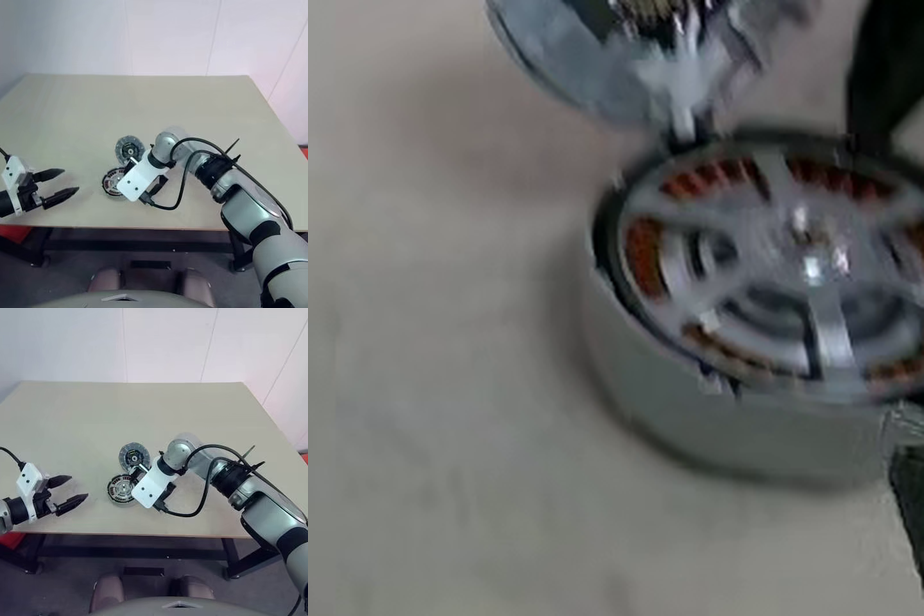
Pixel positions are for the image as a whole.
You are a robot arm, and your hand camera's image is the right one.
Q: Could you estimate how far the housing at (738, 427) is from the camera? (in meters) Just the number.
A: 0.169
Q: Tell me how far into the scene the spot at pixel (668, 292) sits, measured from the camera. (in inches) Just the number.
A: 7.1
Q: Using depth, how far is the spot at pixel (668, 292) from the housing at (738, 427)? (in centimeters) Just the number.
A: 2.9
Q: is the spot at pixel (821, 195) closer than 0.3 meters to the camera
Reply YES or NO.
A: YES.
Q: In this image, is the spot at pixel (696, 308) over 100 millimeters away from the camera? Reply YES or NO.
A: YES.
